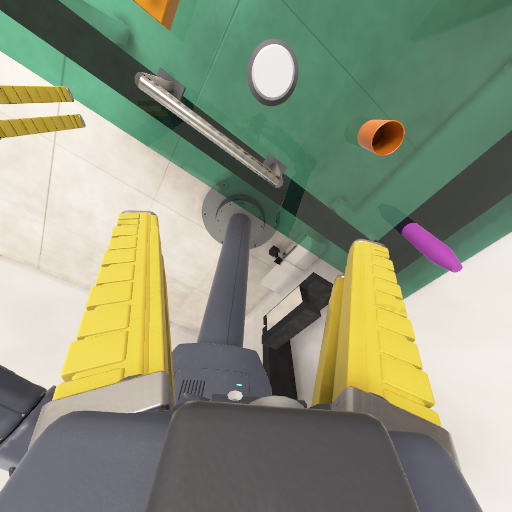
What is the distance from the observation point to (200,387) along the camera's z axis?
0.484 m

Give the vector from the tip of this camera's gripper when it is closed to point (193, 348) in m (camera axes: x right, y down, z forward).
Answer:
(-0.164, 0.246, 0.414)

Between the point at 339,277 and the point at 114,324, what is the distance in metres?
0.135

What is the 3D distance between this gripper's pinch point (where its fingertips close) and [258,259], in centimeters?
158.6

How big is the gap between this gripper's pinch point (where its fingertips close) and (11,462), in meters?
0.555

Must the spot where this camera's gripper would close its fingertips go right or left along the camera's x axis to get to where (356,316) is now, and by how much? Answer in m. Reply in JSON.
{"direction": "right", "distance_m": 0.040}

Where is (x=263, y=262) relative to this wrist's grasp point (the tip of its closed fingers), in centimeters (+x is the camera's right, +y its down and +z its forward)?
(6.3, 5.6, 160.3)

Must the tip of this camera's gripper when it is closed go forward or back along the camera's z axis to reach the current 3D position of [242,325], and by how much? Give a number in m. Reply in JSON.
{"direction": "forward", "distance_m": 0.572}

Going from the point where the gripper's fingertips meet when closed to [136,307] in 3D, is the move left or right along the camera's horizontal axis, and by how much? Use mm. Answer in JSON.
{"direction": "left", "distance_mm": 39}

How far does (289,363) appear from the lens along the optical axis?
4.103ft

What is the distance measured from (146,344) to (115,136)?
1.582m

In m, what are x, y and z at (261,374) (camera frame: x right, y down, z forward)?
(0.014, 0.304, 0.546)

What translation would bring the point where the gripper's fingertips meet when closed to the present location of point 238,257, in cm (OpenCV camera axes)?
(-7.9, 0.9, 82.2)

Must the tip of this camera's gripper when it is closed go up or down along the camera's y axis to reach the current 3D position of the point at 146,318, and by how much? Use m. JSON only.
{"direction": "down", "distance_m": 0.023}

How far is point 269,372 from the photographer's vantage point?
1.126 metres

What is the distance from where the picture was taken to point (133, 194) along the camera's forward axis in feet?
4.697

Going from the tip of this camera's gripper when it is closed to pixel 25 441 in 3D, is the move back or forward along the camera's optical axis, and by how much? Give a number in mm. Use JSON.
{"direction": "forward", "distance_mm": 204}

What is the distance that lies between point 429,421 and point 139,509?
0.065 metres

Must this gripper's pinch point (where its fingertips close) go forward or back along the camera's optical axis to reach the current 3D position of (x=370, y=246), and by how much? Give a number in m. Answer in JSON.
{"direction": "back", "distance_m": 0.018}

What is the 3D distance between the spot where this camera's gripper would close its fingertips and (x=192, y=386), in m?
0.473
